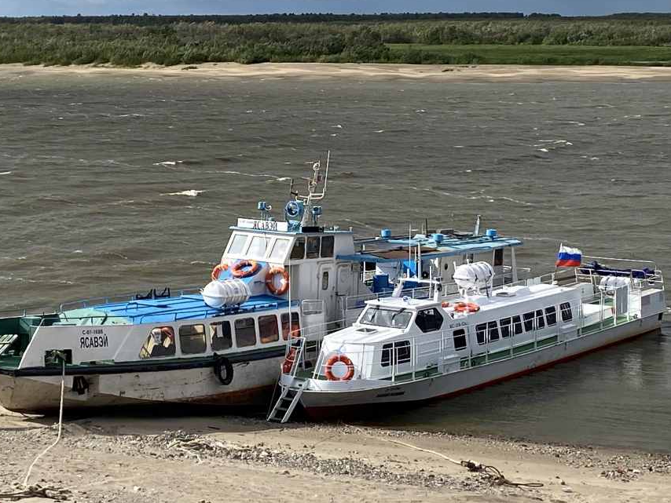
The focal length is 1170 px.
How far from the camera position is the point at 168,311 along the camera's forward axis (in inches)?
1019

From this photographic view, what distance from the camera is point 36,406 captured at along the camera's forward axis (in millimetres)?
23692

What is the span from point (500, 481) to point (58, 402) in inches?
361

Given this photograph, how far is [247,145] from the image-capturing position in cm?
7523

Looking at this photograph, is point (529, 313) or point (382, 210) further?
point (382, 210)

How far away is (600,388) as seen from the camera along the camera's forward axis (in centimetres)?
2962

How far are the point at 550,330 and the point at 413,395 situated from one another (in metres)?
6.07

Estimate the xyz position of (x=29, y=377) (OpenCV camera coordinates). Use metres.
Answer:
(-6.07, 2.51, 23.19)

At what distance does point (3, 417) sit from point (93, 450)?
379 centimetres

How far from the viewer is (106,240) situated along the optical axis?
44683mm

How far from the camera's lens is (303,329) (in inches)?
1065

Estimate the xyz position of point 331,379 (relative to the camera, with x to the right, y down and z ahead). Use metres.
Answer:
(-0.08, 2.79, 25.54)

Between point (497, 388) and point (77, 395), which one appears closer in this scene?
point (77, 395)

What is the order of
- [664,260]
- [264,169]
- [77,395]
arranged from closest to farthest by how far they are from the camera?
[77,395] < [664,260] < [264,169]

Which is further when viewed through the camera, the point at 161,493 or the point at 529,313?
the point at 529,313

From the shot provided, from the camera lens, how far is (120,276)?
3871 centimetres

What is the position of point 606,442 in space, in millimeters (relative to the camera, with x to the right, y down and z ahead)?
(5764, 4083, 25049)

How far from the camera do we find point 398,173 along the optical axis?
63968mm

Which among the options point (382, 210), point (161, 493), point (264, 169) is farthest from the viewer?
point (264, 169)

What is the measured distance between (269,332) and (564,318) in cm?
954

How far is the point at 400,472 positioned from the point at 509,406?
7.48 meters

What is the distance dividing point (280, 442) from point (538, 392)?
8.43 metres

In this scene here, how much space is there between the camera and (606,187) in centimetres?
6100
